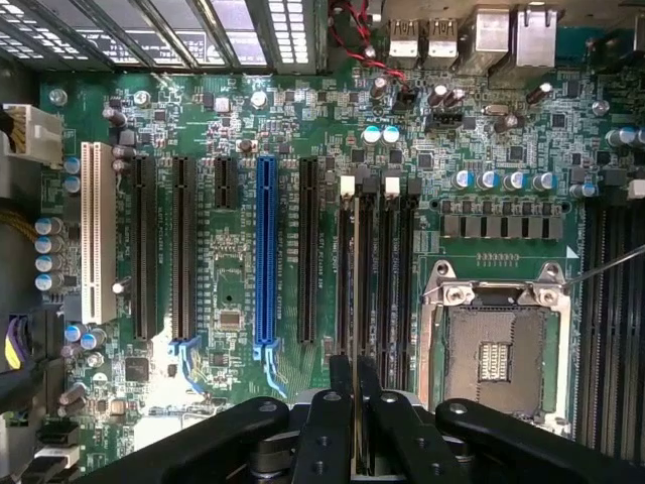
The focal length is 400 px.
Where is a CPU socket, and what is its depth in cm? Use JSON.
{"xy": [493, 354], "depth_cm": 20.0}
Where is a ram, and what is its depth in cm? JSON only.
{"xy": [360, 293], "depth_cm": 19.8}
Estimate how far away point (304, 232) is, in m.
0.196
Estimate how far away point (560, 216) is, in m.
0.199
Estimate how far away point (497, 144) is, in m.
0.198
